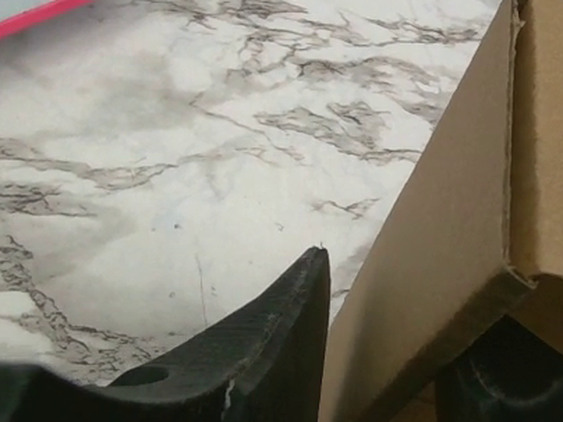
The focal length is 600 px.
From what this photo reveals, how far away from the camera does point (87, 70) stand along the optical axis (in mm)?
309

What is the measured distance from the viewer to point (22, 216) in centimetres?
25.9

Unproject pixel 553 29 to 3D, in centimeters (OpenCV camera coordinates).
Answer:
(4.6, -3.1, 9.5)

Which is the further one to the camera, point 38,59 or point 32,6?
point 38,59

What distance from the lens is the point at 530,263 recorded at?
0.230ft

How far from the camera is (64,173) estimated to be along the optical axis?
0.274 m

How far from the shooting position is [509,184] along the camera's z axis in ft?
0.256

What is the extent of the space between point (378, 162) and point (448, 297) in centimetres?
23.1

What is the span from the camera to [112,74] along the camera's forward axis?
0.311 m

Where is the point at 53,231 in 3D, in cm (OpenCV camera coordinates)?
(-8.6, 0.8, 25.8)

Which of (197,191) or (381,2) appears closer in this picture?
(197,191)

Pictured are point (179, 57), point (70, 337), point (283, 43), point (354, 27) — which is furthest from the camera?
point (354, 27)

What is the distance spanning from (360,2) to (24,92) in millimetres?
208

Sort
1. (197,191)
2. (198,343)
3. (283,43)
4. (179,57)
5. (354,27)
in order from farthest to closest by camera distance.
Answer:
(354,27) → (283,43) → (179,57) → (197,191) → (198,343)

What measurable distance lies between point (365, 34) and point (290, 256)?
0.173m

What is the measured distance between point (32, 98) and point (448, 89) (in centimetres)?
22.2

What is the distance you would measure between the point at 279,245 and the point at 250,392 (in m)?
0.202

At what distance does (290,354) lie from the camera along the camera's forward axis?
9.3 cm

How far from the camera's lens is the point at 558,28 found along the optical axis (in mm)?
95

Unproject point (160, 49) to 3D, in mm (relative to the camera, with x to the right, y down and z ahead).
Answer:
(-61, -84, 328)

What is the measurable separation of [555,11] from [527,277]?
0.180 ft

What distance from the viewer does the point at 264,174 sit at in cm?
29.3
